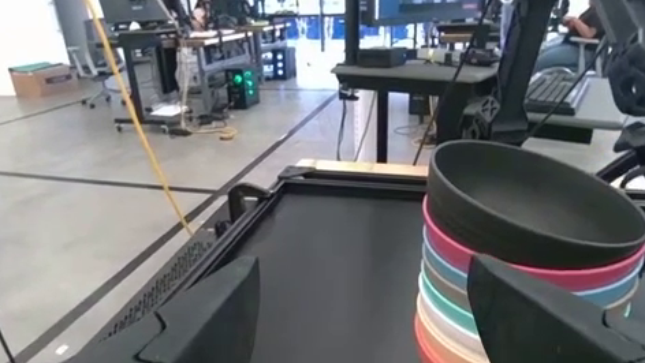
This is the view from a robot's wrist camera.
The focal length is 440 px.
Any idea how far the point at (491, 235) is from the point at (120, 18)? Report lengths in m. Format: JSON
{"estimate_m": 4.667}

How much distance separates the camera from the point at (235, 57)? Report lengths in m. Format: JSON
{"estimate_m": 5.405}

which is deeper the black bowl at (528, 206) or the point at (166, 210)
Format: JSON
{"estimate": "point at (166, 210)"}

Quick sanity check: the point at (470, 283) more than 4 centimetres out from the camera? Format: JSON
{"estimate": true}

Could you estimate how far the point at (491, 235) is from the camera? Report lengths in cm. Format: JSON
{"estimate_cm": 26.4}

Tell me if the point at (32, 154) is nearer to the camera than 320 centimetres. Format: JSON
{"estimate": false}

